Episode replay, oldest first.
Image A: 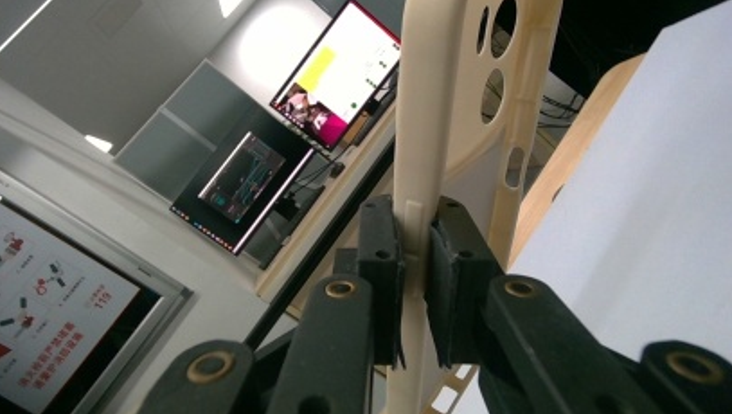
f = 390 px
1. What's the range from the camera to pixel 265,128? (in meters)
Somewhere near 1.77 m.
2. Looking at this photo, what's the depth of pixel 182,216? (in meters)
1.71 m from the camera.
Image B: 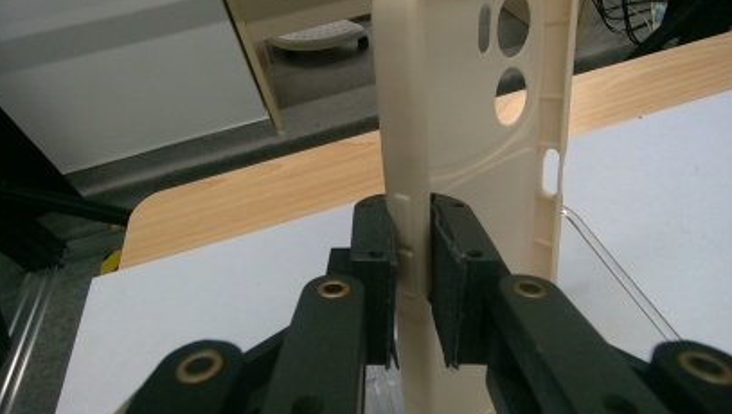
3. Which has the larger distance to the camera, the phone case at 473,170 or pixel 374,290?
The phone case at 473,170 is deeper.
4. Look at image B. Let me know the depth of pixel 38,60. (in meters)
Pixel 38,60 sits about 1.05 m away.
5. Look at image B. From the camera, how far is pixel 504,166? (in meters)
I'd estimate 0.12 m.
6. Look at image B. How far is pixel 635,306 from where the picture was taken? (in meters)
Somewhere near 0.20 m.
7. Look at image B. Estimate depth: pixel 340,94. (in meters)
Pixel 340,94 sits about 1.53 m away.
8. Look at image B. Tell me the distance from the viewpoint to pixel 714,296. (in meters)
Around 0.19 m.
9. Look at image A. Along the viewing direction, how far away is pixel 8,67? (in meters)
I'd estimate 2.25 m.
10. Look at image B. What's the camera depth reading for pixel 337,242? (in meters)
About 0.25 m from the camera.
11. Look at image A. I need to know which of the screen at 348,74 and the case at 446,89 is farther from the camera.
The screen.
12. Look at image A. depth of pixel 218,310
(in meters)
Its depth is about 1.34 m.
